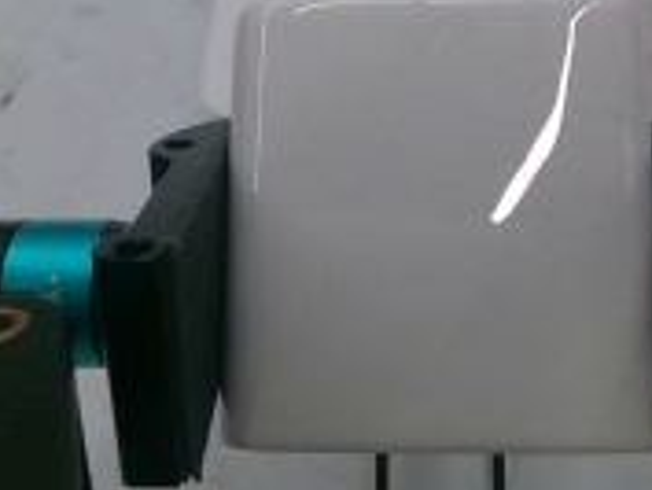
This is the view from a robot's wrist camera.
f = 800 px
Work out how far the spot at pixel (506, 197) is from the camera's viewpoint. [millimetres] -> 76 mm.
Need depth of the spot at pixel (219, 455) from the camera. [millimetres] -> 174 mm.
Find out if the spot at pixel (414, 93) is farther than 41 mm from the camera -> Yes.
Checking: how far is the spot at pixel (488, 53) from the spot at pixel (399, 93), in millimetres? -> 10 mm.
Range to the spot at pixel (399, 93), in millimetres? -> 78 mm.
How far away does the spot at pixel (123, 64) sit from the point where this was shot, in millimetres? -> 211 mm.
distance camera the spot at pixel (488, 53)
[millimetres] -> 78 mm.
